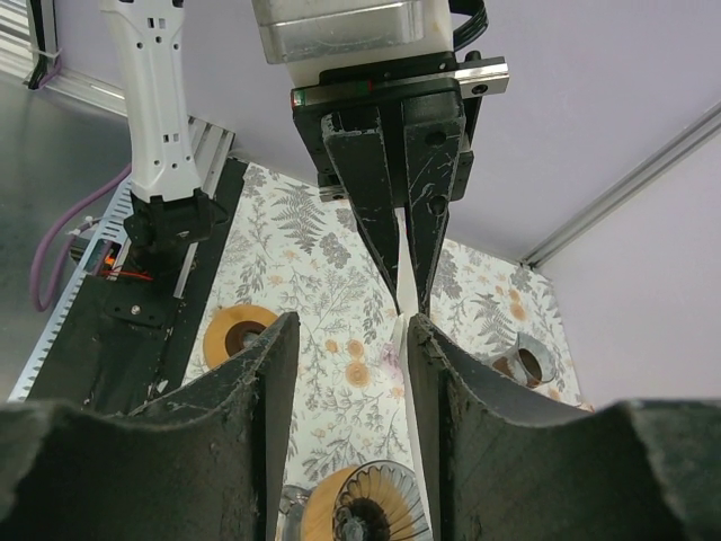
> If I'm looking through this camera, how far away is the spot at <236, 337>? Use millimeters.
582 millimeters
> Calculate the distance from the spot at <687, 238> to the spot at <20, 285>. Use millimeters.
983 millimeters
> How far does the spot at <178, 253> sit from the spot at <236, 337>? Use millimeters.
133 millimeters
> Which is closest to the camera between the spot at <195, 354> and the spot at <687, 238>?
the spot at <195, 354>
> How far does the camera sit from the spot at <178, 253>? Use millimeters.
571 millimeters
